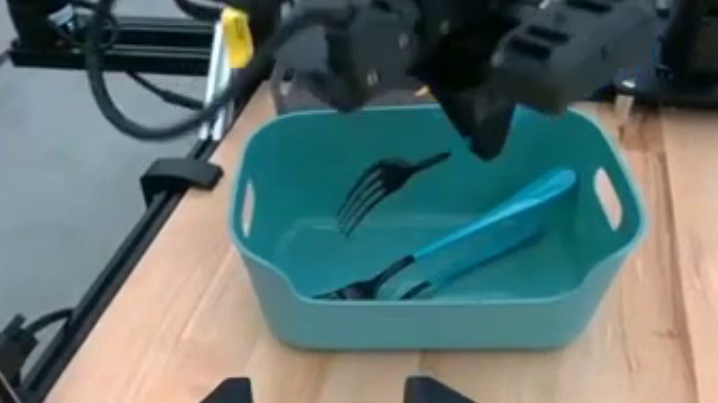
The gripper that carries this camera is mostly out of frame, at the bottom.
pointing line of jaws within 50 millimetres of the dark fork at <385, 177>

No

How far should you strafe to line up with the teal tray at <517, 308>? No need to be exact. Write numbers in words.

One hundred ten millimetres right

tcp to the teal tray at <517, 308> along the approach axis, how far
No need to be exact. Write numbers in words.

Two hundred nineteen millimetres

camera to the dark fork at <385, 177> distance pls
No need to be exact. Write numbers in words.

Four hundred forty-nine millimetres

